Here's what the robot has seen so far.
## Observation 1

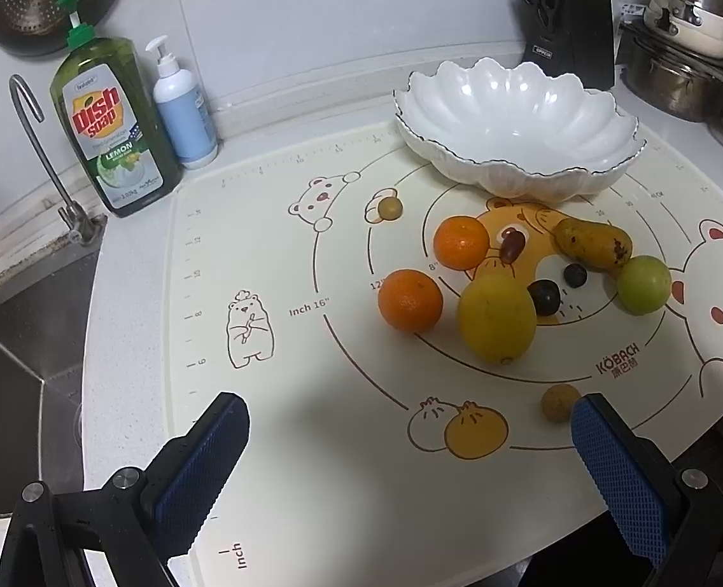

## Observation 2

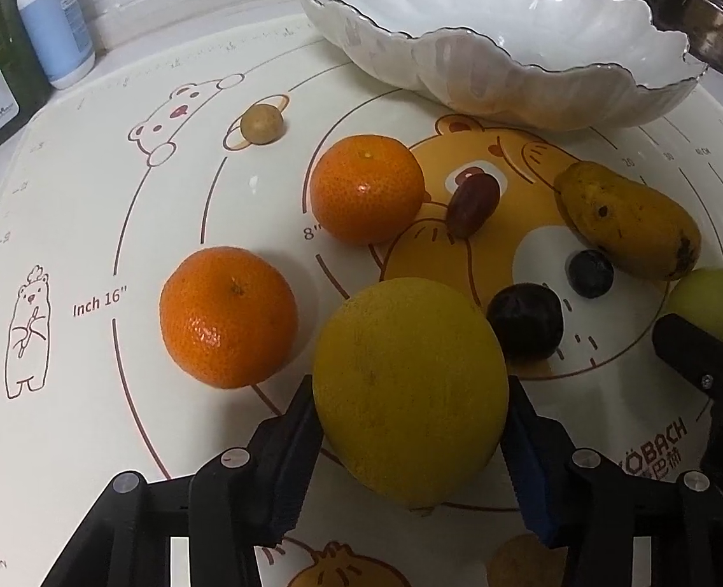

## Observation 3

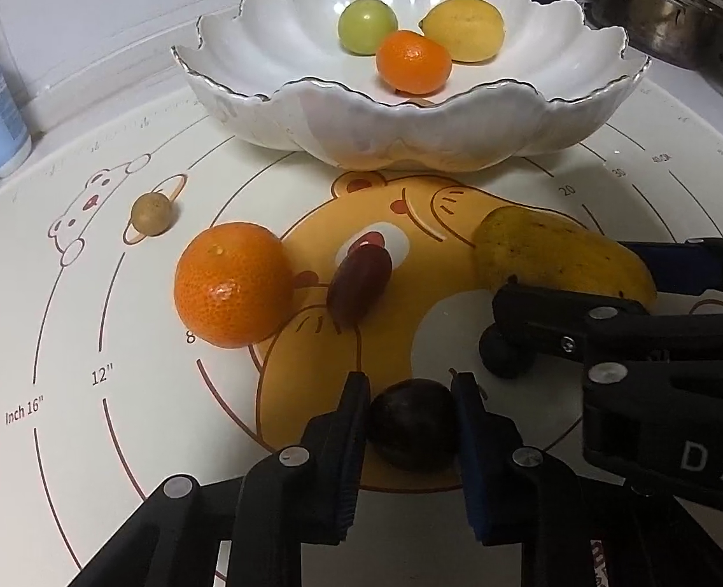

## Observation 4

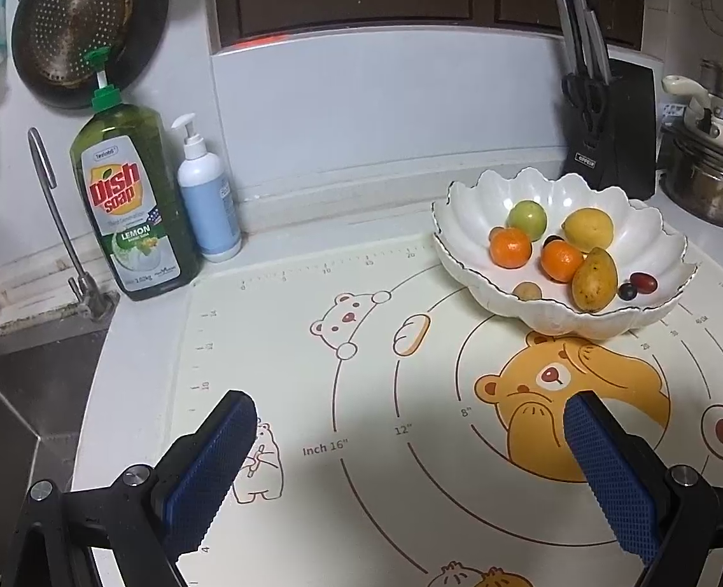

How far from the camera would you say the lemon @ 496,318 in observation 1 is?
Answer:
23.8 centimetres
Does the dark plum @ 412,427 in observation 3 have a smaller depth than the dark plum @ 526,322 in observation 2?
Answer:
yep
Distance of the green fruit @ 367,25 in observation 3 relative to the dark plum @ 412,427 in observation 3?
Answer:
28.1 centimetres
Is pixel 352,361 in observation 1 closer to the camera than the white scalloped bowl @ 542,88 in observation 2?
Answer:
nope
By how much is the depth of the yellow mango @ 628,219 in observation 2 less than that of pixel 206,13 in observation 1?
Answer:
25.6 centimetres
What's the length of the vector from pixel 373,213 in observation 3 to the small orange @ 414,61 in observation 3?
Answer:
10.3 centimetres
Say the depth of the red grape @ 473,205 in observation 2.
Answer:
15.7 centimetres
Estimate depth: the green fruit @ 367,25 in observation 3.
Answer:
24.8 centimetres
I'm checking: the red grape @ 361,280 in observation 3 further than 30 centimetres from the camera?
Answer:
nope
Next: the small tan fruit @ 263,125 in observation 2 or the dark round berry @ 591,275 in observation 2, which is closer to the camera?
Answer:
the dark round berry
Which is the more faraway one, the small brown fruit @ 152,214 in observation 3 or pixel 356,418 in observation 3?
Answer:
the small brown fruit @ 152,214 in observation 3
